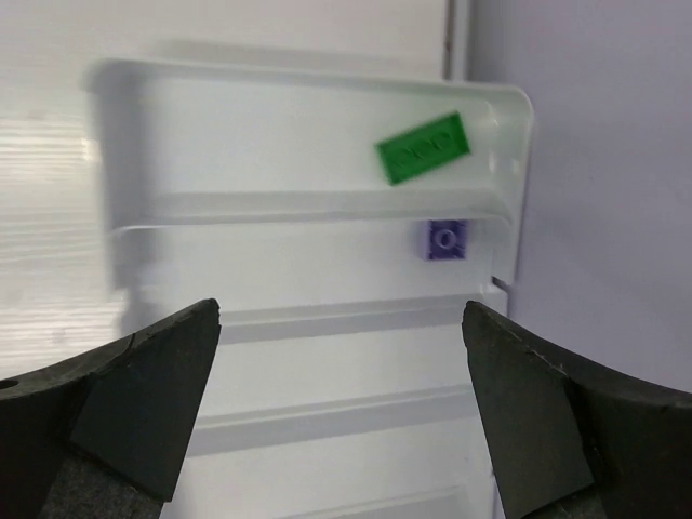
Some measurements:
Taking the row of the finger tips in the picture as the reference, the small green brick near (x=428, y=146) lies above it.
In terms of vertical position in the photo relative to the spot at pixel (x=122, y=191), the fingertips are further down.
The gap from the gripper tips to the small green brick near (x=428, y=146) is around 0.188 m.
